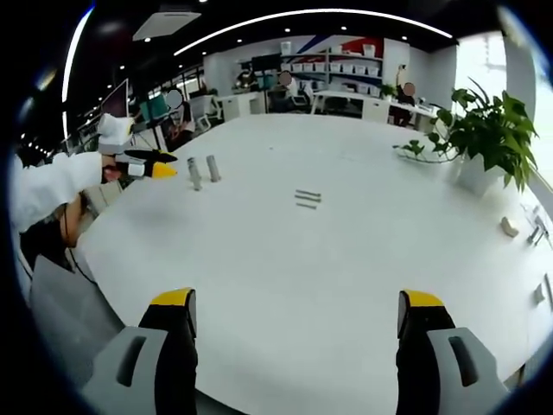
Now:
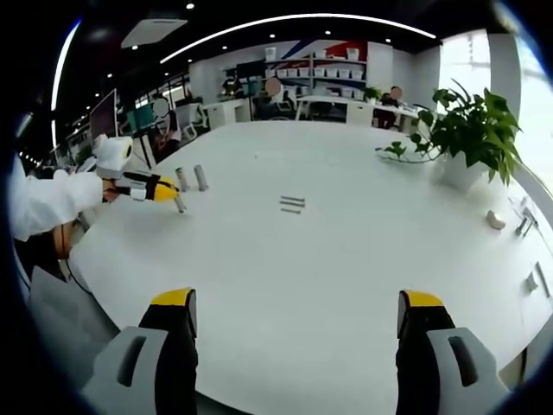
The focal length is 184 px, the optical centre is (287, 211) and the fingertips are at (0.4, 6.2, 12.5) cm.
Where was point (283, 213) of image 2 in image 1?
[297, 208]
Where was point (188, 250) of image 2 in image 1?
[197, 242]
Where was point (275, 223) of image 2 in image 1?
[287, 218]
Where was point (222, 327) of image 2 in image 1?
[226, 323]
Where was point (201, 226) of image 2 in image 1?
[212, 217]
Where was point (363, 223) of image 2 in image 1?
[378, 222]
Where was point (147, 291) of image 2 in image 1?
[154, 285]
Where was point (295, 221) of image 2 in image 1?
[309, 217]
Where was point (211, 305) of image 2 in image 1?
[216, 300]
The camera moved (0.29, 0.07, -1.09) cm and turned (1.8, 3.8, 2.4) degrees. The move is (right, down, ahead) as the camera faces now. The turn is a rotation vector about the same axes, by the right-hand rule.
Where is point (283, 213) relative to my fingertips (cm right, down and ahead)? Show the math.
Same point in image 1: (297, 208)
Lens distortion: small
Corrected for the turn = (297, 208) rotated by (-1.8, -3.8, -2.4) degrees = (285, 214)
Disparity in x = 285 - 283 = 2 px, too small to triangulate
Estimated depth ≈ 34.6 cm
Right of the camera = (x - centre x) · depth / focal length = (283 - 287) · 34.6 / 184 = -0.8 cm
Down from the camera = (y - centre y) · depth / focal length = (213 - 211) · 34.6 / 184 = 0.4 cm
From the fingertips = (right, down, depth) - fingertips = (-0.8, 0.4, 34.6) - (0.4, 6.2, 12.5) = (-1.2, -5.8, 22.1) cm
Between the fingers? no
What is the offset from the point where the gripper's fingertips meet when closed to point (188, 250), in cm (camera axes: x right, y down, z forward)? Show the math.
Same point in image 1: (197, 242)
Lens distortion: too large to triangulate
Estimated depth ≈ 28.1 cm
Right of the camera ≈ -17.3 cm
Down from the camera ≈ 6.7 cm
From the fingertips = (right, down, depth) - fingertips = (-17.3, 6.7, 28.1) - (0.4, 6.2, 12.5) = (-17.7, 0.5, 15.6) cm
Between the fingers? no
